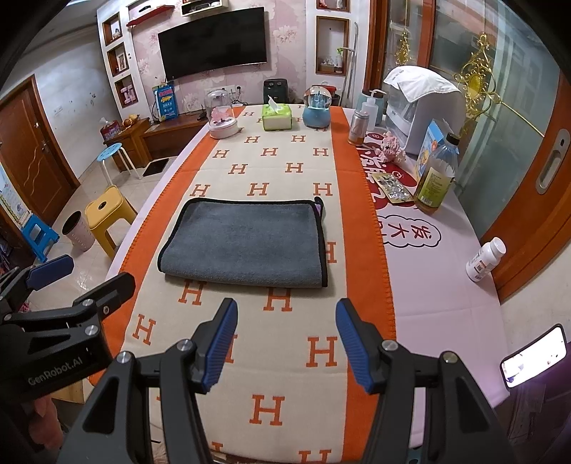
Q1. Need to know the nearer one: the spot at pixel (213, 167) or the spot at pixel (195, 111). Reply in plain English.
A1. The spot at pixel (213, 167) is closest.

Q2. Need to know the nearer one: the spot at pixel (200, 208) or the spot at pixel (136, 128). Reply in plain English.
A2. The spot at pixel (200, 208) is closest.

Q3. Need to know the nearer one: the spot at pixel (441, 228) or the spot at pixel (333, 377). Reply in plain English.
A3. The spot at pixel (333, 377) is closest.

Q4. what is distance between the spot at pixel (430, 209) and the spot at pixel (136, 128)
Give it in cm. Reply in plain English.
A4. It comes to 260.6 cm.

